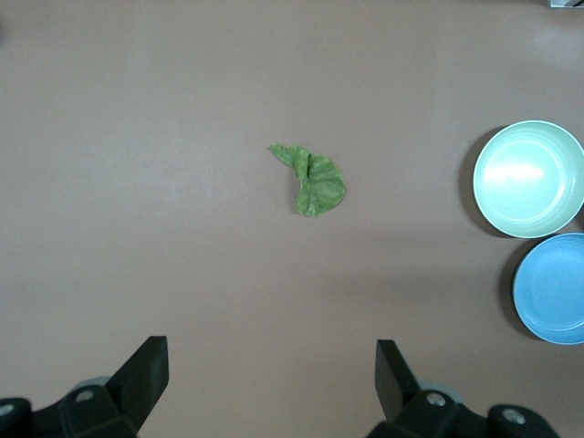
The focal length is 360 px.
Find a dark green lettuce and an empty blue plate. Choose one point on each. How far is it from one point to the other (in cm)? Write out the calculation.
Dark green lettuce: at (315, 181), depth ≈ 60.6 cm
Empty blue plate: at (552, 287), depth ≈ 63.1 cm
Gap across the image ≈ 46.9 cm
Depth gap = 63.1 − 60.6 = 2.5 cm
Straight-line distance = √(gap across the image² + depth gap²) = √(46.9² + 2.5²) = 47.0 cm
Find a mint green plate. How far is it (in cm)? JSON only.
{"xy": [529, 178], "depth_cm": 61.5}
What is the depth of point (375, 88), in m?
0.606
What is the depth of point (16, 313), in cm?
61.8
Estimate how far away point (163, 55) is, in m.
0.595
